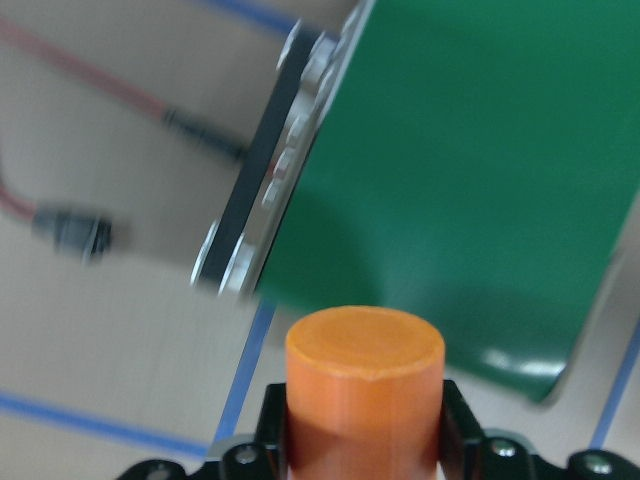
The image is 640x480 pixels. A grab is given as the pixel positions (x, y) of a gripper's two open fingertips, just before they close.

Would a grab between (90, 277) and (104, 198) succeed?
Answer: Yes

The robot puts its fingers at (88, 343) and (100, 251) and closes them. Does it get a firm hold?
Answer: No

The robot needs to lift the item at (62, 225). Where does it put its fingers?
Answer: [[62, 264], [99, 198]]

